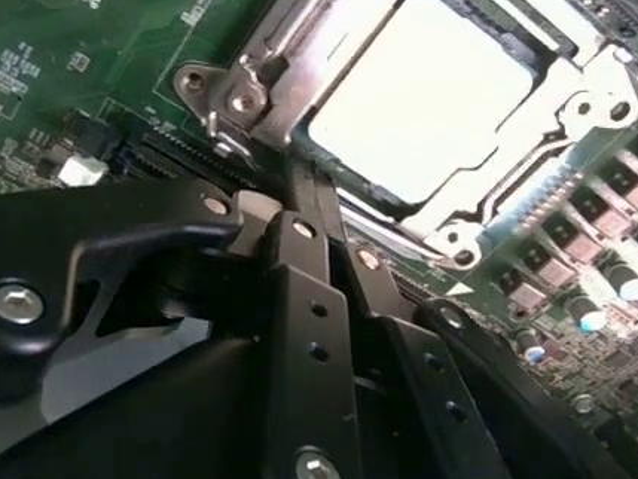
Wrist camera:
Which one is farther, camera-wise: the point at x=543, y=209 or the metal-framed socket at x=262, y=58? Answer in JSON.
Answer:
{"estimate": "point at x=543, y=209"}
Say whether the point at x=446, y=128 is located less than 0.3 meters from the camera that shot this. Answer in JSON.
Answer:
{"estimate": true}
Can you tell how far the cpu at x=421, y=94 is from the camera in m? Answer in JSON.
Answer:
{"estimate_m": 0.144}
Does the point at x=118, y=415 fall at a range of less than 0.2 meters from the camera? Answer in JSON.
Answer:
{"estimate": true}
From where this photo was taken, how far away is the point at x=406, y=112 in m? Answer in JSON.
Answer:
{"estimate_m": 0.146}
Estimate how far the metal-framed socket at x=262, y=58 lies from the cpu at x=421, y=94 in the physical scene. Give it in m. Answer in JSON.
Answer:
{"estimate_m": 0.039}
Length of the straight line joining the point at x=543, y=209 and the point at x=118, y=415 in m? Answer in JSON.
Answer:
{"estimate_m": 0.143}
